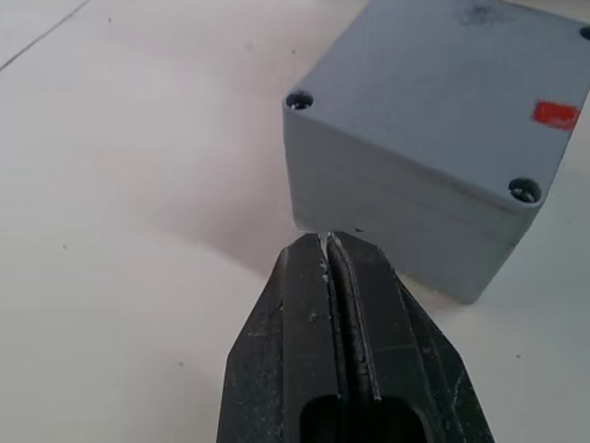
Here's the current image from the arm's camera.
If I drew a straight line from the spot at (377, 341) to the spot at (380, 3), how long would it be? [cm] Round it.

approx. 13 centimetres

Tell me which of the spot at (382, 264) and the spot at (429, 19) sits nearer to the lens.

the spot at (382, 264)

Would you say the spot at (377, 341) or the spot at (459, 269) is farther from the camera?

the spot at (459, 269)

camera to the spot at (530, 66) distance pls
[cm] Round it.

approx. 14 centimetres

